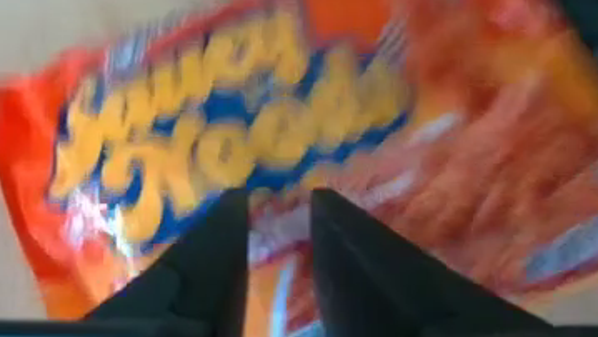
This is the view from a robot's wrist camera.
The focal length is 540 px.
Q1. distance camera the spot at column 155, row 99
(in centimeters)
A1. 12.1 cm

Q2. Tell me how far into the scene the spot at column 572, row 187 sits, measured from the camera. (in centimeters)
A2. 12.0 cm

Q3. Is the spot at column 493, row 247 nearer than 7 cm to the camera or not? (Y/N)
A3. N

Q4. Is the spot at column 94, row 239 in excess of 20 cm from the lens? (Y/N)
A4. N

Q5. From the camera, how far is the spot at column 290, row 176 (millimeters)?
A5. 118 mm

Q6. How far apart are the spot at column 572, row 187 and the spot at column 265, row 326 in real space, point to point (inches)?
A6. 2.8 in

